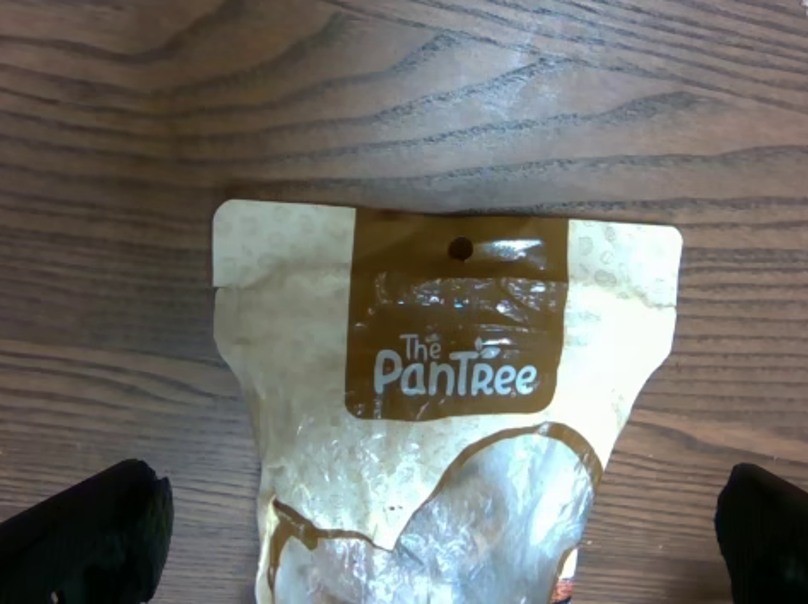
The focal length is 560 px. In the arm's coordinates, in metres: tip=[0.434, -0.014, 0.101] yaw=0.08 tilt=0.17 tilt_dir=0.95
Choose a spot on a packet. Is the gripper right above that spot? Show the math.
Packet: pixel (444, 345)
Spot straight below the gripper: (395, 323)
Error right in the image ≈ 0.016 m
Error up in the image ≈ -0.006 m
Image right, in the arm's axes = (cos(yaw), sin(yaw)) = (cos(0.08), sin(0.08)) = (0.997, 0.080)
Image up, in the arm's axes = (-sin(yaw), cos(yaw)) = (-0.080, 0.997)
Move = error right · image right + error up · image up = 0.016 · (0.997, 0.080) + (-0.006) · (-0.080, 0.997) = (0.016, -0.005) m
New position = tip + move = (0.434, -0.014) + (0.016, -0.005) = (0.450, -0.019) m
Length of the move = √(0.016² + (-0.005)²) = 0.017 m
Lined up (within 0.02 m)? 0.017 < 0.02, so yes
